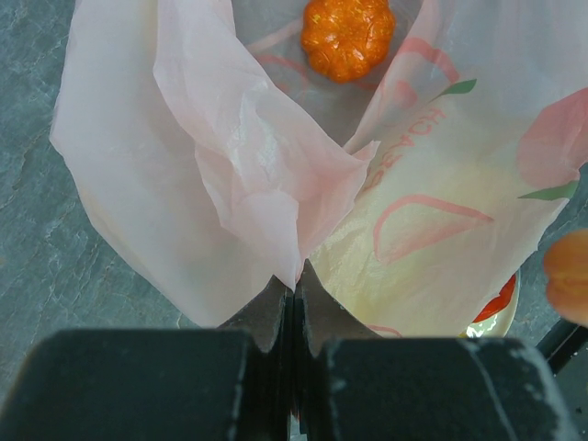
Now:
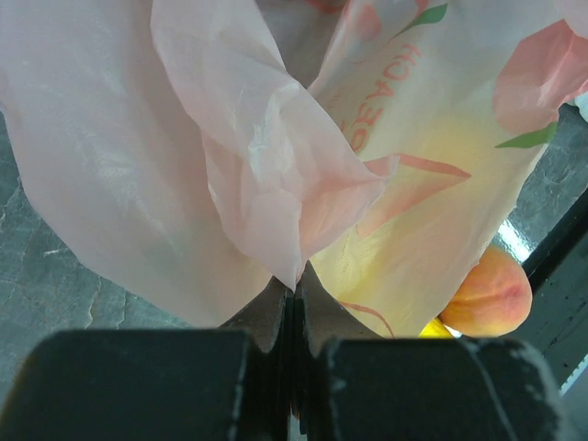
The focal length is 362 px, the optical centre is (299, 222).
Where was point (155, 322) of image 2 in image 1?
hidden
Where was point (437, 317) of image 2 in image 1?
hidden
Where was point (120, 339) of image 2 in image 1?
on the gripper
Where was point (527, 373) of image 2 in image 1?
on the gripper
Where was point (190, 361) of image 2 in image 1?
on the gripper
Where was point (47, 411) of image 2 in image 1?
on the gripper
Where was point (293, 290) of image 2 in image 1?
on the gripper
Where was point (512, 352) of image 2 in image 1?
on the gripper
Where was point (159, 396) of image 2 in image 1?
on the gripper
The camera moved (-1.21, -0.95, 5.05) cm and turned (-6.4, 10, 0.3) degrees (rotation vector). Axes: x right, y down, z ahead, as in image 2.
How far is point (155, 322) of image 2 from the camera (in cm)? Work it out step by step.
Match in image 1: hidden, so can't triangulate
Depth: about 28.6 cm
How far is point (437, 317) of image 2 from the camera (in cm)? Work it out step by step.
Match in image 1: hidden, so can't triangulate
Depth: about 31.6 cm
